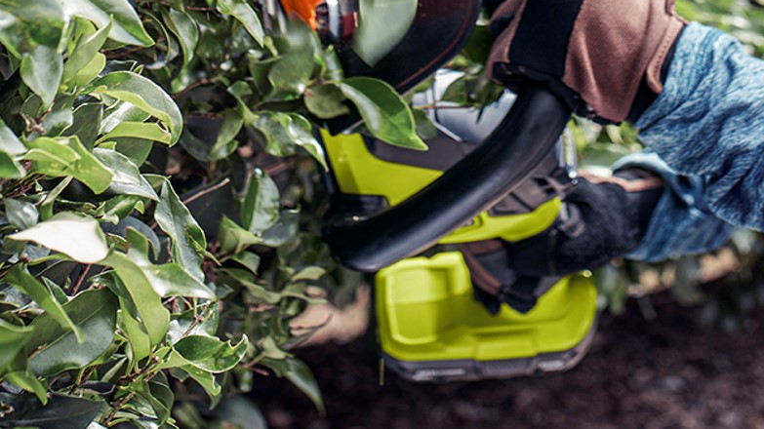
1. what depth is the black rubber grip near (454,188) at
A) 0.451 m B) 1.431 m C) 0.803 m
C) 0.803 m
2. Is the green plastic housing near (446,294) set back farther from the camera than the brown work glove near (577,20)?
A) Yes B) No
A) Yes
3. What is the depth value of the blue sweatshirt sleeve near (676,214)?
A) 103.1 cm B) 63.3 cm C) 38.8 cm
A) 103.1 cm
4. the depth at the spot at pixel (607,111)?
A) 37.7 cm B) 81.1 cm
B) 81.1 cm
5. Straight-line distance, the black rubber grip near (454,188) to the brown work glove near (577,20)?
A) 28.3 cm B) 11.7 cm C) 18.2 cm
B) 11.7 cm
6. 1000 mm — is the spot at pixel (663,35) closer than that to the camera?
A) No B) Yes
B) Yes
